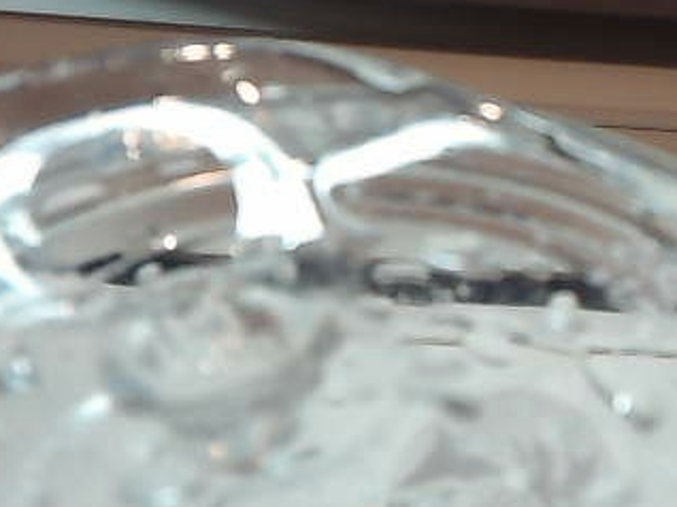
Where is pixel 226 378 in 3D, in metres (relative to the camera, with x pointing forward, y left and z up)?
(0.219, 0.025, -0.028)

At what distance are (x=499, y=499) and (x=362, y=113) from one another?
0.509 feet

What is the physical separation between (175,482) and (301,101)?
0.153m

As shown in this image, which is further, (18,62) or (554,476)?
(18,62)

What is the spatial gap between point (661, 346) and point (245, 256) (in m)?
0.108

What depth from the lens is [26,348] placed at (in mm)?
228

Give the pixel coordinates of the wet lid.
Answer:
(405, 427)

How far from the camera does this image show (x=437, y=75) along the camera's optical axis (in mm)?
325

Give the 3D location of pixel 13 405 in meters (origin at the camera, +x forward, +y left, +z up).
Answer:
(0.213, 0.067, -0.032)

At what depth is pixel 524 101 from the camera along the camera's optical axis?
318 mm

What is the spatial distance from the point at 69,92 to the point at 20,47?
0.038 metres

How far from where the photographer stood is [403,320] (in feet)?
0.777

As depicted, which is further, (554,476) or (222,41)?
(222,41)

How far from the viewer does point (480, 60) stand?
34.1cm

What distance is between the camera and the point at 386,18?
346mm

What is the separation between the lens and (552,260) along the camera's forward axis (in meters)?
0.258

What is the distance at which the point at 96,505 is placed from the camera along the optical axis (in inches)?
7.45
